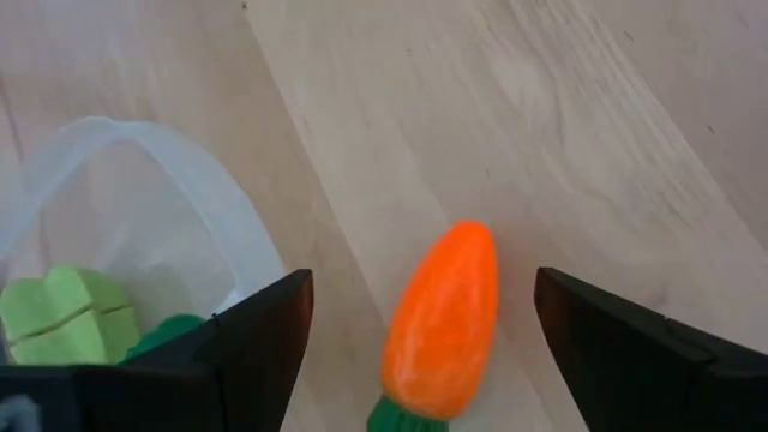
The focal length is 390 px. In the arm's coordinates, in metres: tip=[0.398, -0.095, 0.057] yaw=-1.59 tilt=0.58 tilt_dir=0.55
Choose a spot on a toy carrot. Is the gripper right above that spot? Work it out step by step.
Toy carrot: pixel (441, 331)
Spot straight below the gripper: (444, 279)
Offset right in the picture ~ -0.001 m
Offset up in the picture ~ -0.018 m
Picture right, in the arm's axes = (cos(yaw), sin(yaw)) = (cos(-1.59), sin(-1.59)) = (-0.019, -1.000)
Picture up, in the arm's axes = (-sin(yaw), cos(yaw)) = (1.000, -0.019)
Move = offset right * picture right + offset up * picture up = -0.001 * (-0.019, -1.000) + (-0.018) * (1.000, -0.019) = (-0.018, 0.001) m
Target = tip + move = (0.398, -0.095) + (-0.018, 0.001) = (0.380, -0.094) m
Length of the move = sqrt((-0.018)**2 + 0.001**2) = 0.018 m
Lined up (within 0.02 m)? 0.018 < 0.02, so yes
